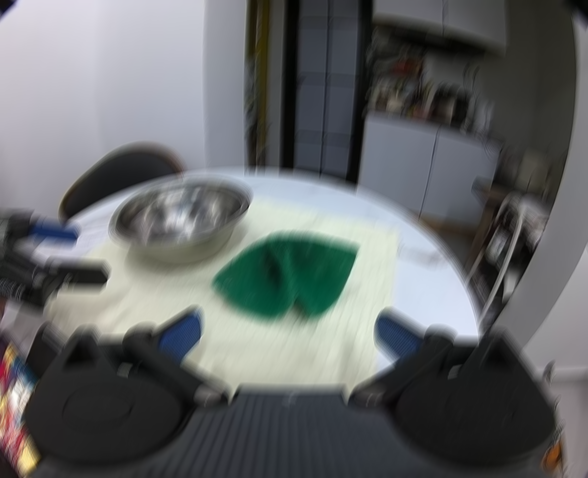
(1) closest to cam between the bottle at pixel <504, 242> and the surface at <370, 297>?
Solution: The surface at <370, 297>
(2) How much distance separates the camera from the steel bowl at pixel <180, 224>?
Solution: Around 31.3 centimeters
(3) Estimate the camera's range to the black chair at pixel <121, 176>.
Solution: Around 67.2 centimeters
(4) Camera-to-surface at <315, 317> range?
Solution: Around 21.0 centimeters
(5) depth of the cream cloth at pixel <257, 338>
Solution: Around 19.1 centimeters
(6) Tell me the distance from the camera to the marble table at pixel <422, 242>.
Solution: Around 31.8 centimeters
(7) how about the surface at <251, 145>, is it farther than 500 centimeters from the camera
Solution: No
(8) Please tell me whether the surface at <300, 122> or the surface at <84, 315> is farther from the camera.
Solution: The surface at <300, 122>
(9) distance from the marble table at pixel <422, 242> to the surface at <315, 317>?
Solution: Around 19.4 centimeters
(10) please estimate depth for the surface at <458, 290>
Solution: Around 24.3 centimeters
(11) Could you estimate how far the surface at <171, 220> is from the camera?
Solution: Around 30.9 centimeters
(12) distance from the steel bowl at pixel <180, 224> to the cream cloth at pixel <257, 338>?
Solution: Around 19.0 centimeters
